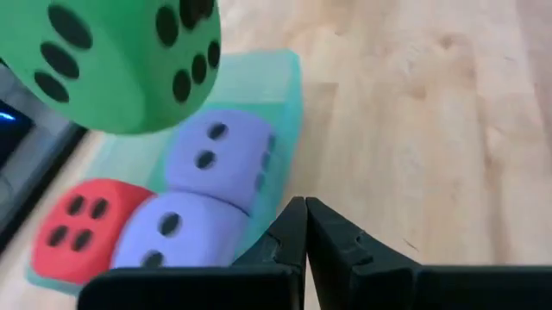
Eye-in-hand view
how much to nudge the hand left or right for the teal tray seen at x=260, y=82
A rough figure will do.
Left: 3cm.
Determine if the end effector, advanced 10cm along its pointing direction, would still be short of the teal tray seen at x=260, y=82.
Yes.
